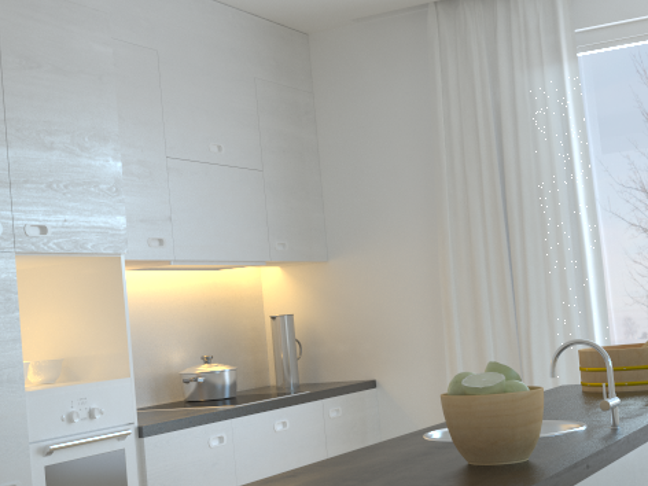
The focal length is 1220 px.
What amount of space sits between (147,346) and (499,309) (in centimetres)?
162

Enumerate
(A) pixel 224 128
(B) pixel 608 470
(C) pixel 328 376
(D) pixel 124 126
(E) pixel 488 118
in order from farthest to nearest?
(C) pixel 328 376, (E) pixel 488 118, (A) pixel 224 128, (D) pixel 124 126, (B) pixel 608 470

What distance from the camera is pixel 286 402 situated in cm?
512

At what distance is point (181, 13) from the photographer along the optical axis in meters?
5.08

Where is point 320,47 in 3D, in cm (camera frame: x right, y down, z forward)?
(-2, -98, 612)

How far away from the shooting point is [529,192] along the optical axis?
5557mm

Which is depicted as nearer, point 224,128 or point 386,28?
point 224,128

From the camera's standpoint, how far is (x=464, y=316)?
5699mm

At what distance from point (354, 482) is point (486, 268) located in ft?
11.3

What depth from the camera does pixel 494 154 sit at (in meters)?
5.64

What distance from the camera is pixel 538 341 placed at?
5494mm

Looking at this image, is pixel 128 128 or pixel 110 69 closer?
pixel 110 69

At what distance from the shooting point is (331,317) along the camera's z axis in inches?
239

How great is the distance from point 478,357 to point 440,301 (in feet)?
1.11

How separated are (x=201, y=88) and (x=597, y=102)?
1.82 meters

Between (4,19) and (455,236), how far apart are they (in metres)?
2.65

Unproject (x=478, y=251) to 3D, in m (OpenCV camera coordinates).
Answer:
(0.71, 0.04, 5.65)

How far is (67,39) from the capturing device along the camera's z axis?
13.2 feet

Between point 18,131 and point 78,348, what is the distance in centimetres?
90

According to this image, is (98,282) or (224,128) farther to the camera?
(224,128)

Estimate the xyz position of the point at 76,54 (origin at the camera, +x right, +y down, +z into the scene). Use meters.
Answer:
(-0.83, -0.64, 4.05)

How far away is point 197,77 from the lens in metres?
5.14

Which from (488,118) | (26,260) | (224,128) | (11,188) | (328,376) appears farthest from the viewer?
(328,376)
